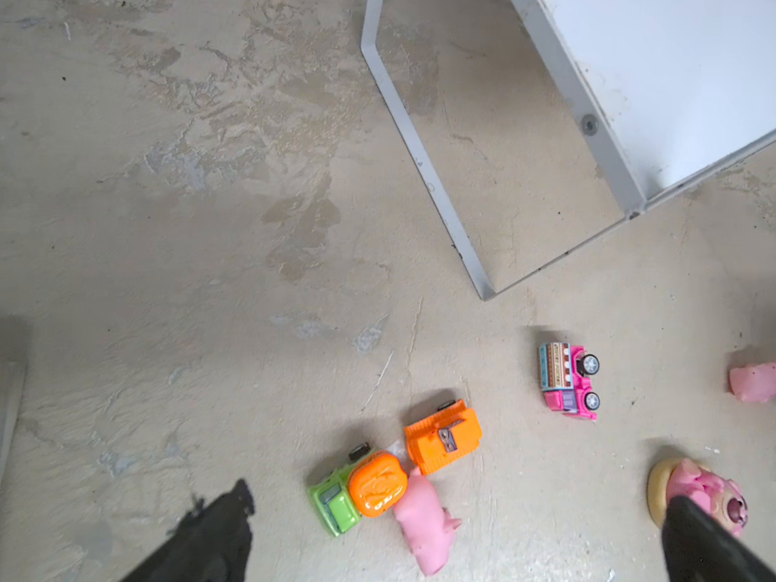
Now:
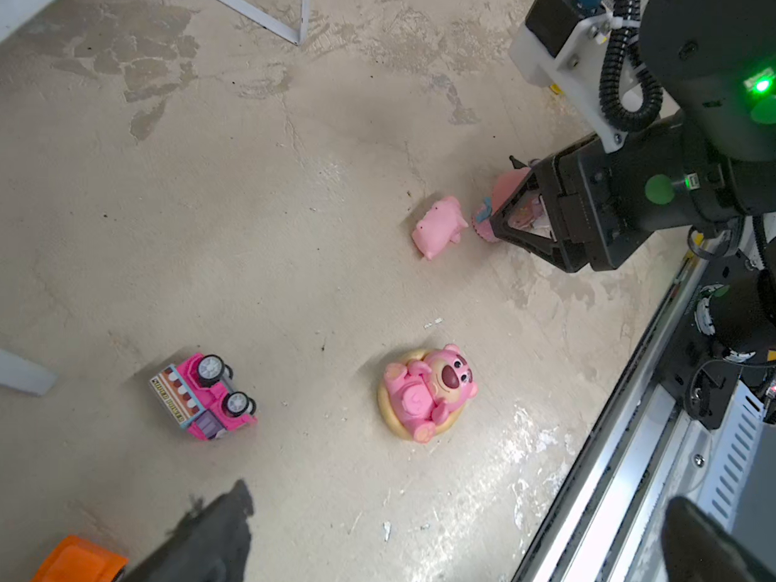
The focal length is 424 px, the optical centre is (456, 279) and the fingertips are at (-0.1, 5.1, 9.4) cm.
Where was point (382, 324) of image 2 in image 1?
[677, 419]
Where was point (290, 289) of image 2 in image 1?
[633, 343]
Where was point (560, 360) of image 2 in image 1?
out of view
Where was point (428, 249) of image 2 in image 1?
[745, 392]
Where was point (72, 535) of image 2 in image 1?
[462, 400]
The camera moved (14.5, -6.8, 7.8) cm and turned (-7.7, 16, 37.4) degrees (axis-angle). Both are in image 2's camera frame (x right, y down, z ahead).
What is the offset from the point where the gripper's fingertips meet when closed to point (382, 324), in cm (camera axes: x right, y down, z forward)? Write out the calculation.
Match in image 1: (677, 419)
Lens distortion: small
With the camera's turn undone = (677, 419) rotated by (7.7, -16, -37.4) degrees = (564, 243)
Disparity in x = 564 - 382 = 182 px
Pixels from centre = 564 - 456 = 108 px
Depth = (focal length × move right - pixels from centre × move ahead) / disparity = (424 × 14.5 - 108 × 7.8) / 182 = (6148 - 842.4) / 182 = 5305.6 / 182 = 29.2 cm
Right of the camera ≈ -5.1 cm
Down from the camera ≈ 2.9 cm
From the fingertips = (right, down, depth) - fingertips = (-5.1, 2.9, 29.2) - (-0.1, 5.1, 9.4) = (-5.0, -2.2, 19.8) cm
Between the fingers? no
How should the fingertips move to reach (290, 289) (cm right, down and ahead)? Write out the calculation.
Match in image 1: (633, 343)
Lens distortion: small
With the camera's turn undone = (633, 343) rotated by (7.7, -16, -37.4) degrees = (498, 210)
Disparity in x = 498 - 290 = 208 px
Pixels from centre = 498 - 456 = 42 px
Depth = (focal length × move right - pixels from centre × move ahead) / disparity = (424 × 14.5 - 42 × 7.8) / 208 = (6148 - 327.6) / 208 = 5820.4 / 208 = 28.0 cm
Right of the camera = (x - centre x) × depth / focal length = (290 - 456) × 28.0 / 424 = -11.0 cm
Down from the camera = (y - centre y) × depth / focal length = (289 - 279) × 28.0 / 424 = 0.7 cm
From the fingertips = (right, down, depth) - fingertips = (-11.0, 0.7, 28.0) - (-0.1, 5.1, 9.4) = (-10.9, -4.4, 18.6) cm
Between the fingers? no
